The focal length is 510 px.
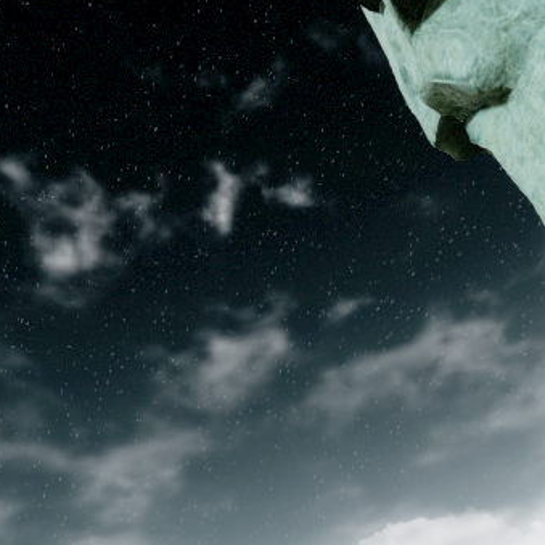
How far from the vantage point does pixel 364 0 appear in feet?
28.7

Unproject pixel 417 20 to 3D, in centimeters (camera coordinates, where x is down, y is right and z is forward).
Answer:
(-298, 184, 659)

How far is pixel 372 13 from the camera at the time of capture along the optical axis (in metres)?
9.47

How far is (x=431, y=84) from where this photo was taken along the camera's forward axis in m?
6.65

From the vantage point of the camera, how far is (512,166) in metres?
5.59

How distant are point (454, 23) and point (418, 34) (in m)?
0.66

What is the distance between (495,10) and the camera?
5.51m

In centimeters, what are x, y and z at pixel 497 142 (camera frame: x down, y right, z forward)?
(-149, 269, 597)

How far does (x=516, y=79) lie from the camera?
17.7ft

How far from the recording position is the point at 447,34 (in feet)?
20.0

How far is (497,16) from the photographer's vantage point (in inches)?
216

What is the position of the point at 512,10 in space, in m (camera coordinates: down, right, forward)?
(-2.59, 2.48, 5.33)

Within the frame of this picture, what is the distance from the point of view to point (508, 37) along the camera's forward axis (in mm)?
5356
